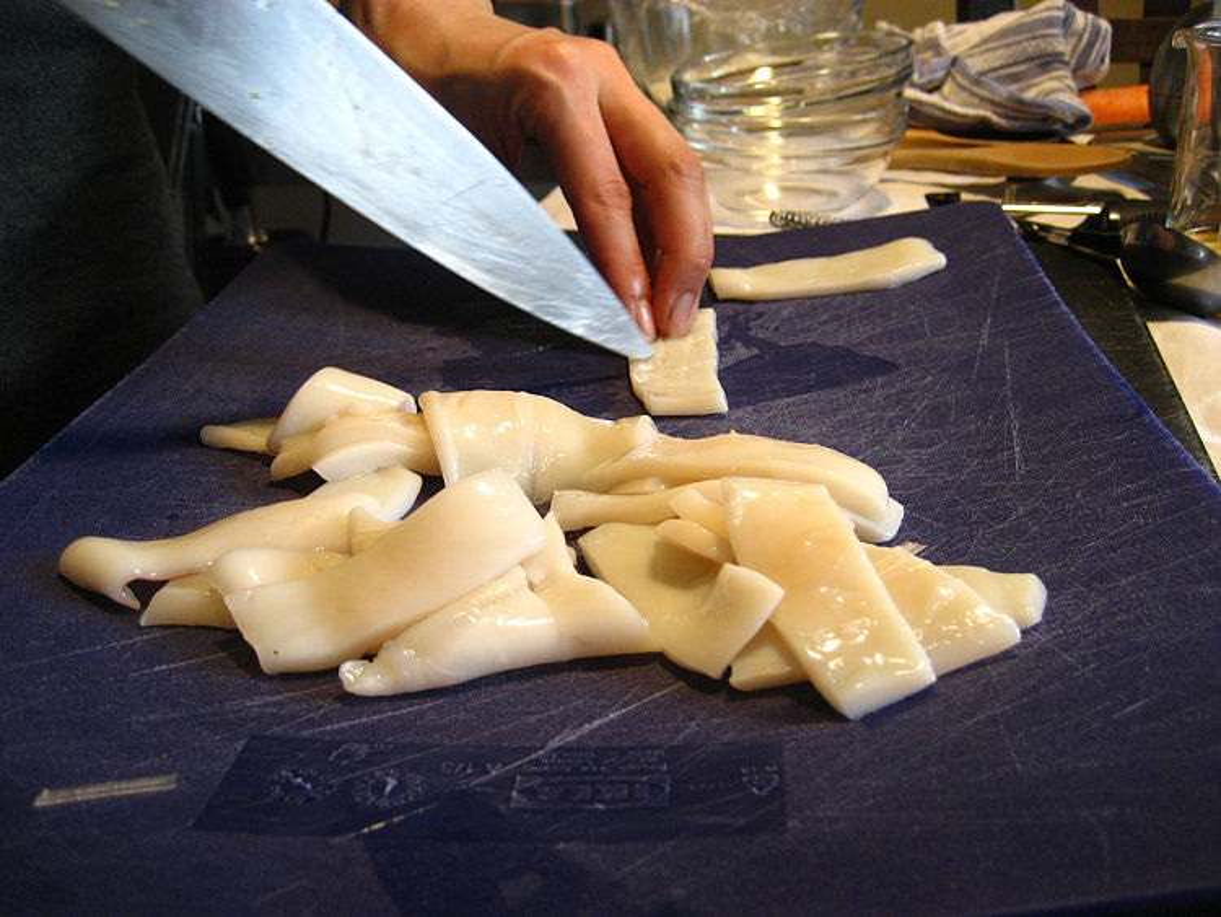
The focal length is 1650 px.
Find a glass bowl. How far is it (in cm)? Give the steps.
Position in the image: (795, 121)
Edge pixels: (695, 150), (909, 77)
Apparent size = sqrt((909 - 695)**2 + (150 - 77)**2) = 226 px
Actual size ~ 10.1 cm
Distance = focal length * actual size / apparent size = 1650 * 10.1 / 226 = 73.7 cm
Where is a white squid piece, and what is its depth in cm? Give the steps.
Position in the image: (238, 531)
Edge pixels: (62, 574), (420, 486)
Apparent size = sqrt((420 - 62)**2 + (574 - 486)**2) = 369 px
Actual size ~ 11.3 cm
Distance = focal length * actual size / apparent size = 1650 * 11.3 / 369 = 50.5 cm
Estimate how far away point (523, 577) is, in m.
0.483
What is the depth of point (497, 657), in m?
0.466
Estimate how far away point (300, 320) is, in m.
0.645
